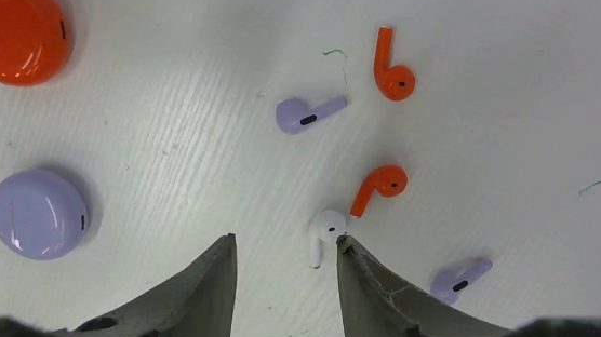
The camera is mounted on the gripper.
Input: right or left: where does the shut purple round case seen at (40,214) have to go to get to the white earbud?
Output: right
Input: The shut purple round case seen at (40,214) wider than 9 cm? Write 1 for yes and 0 for no.
Output: 0
Input: To reach the shut red round case seen at (13,29), which way would the white earbud need to slide across the image, right or left?
Output: left
Input: Assuming the shut red round case seen at (13,29) stays put, should the shut purple round case seen at (40,214) be carried down or up in the picture to reach it?
Output: up
Input: Image-space vertical direction needed to move the shut red round case seen at (13,29) onto the white earbud: up or down?
Output: down
